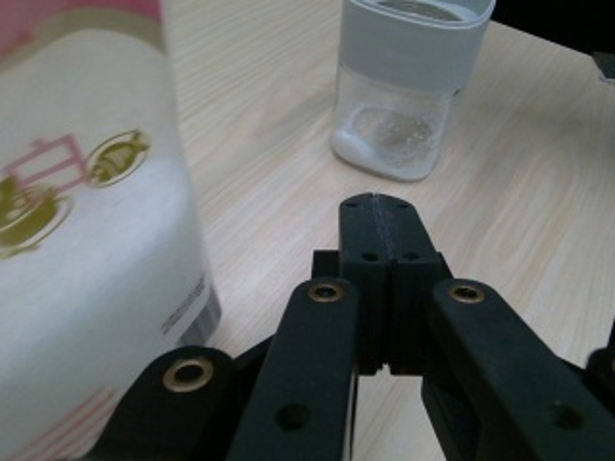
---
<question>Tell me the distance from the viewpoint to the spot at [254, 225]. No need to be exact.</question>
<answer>24 cm.</answer>
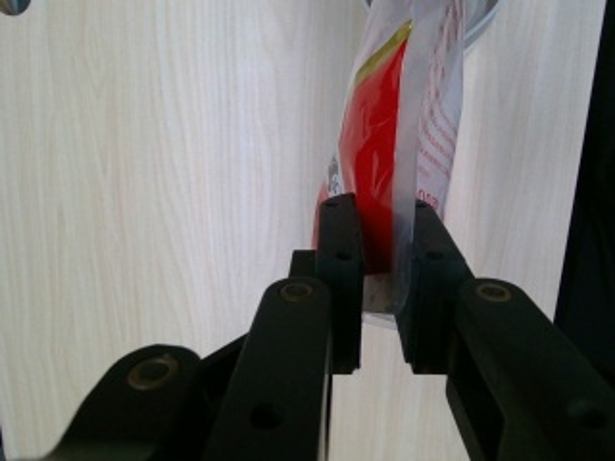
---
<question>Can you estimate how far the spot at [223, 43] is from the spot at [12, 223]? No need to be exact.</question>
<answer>30 cm.</answer>
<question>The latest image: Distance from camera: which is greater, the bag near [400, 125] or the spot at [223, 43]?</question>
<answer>The spot at [223, 43].</answer>
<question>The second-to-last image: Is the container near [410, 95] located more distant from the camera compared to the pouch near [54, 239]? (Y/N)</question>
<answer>Y.</answer>
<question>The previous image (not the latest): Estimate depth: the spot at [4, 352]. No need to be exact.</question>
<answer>9 cm.</answer>
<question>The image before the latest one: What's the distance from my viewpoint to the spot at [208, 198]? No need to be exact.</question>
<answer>25 cm.</answer>
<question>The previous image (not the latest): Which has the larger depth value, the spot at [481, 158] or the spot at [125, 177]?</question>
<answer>The spot at [481, 158].</answer>
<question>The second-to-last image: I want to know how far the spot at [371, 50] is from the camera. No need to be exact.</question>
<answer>21 cm.</answer>
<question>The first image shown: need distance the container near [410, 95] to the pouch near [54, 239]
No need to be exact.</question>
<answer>18 cm.</answer>
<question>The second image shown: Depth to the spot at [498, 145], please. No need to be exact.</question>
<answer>33 cm.</answer>
